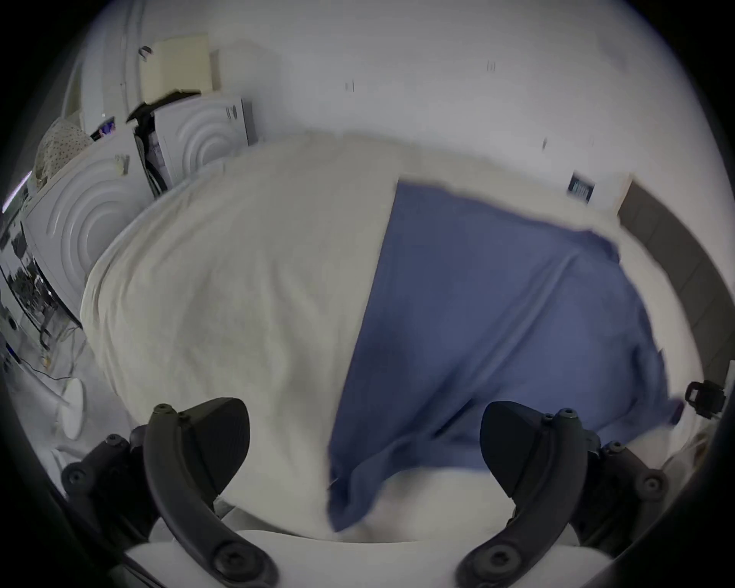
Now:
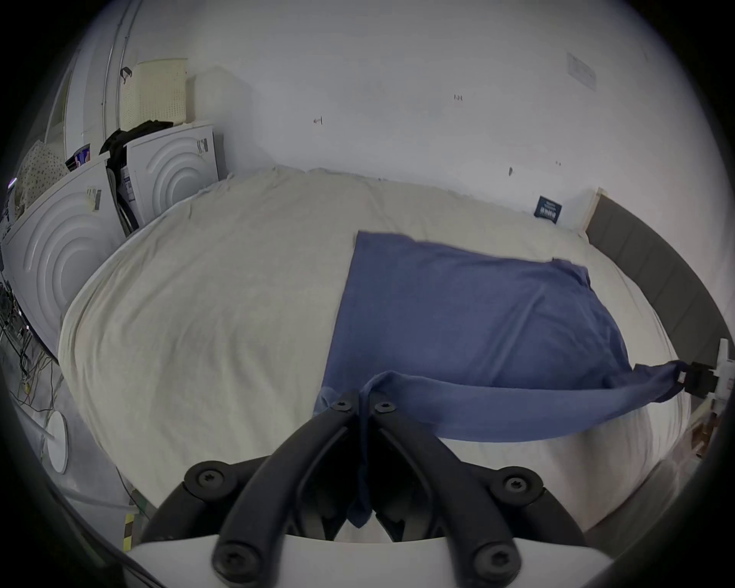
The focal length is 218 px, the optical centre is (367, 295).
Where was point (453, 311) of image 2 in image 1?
[492, 256]
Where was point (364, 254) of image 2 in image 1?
[404, 200]
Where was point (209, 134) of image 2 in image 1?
[238, 101]
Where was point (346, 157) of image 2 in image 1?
[379, 122]
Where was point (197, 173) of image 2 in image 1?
[226, 139]
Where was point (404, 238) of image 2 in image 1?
[443, 190]
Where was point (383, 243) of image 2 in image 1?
[421, 193]
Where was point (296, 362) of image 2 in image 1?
[339, 287]
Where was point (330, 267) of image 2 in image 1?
[371, 209]
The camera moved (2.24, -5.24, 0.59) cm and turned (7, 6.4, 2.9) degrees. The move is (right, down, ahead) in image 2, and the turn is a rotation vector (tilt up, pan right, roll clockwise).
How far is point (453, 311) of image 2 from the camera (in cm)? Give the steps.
In image 1: (492, 256)
Lens distortion: too large to triangulate
Estimated depth ~ 30.4 cm
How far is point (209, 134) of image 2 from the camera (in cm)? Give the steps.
In image 1: (238, 101)
Lens distortion: too large to triangulate
Estimated depth ~ 74.4 cm
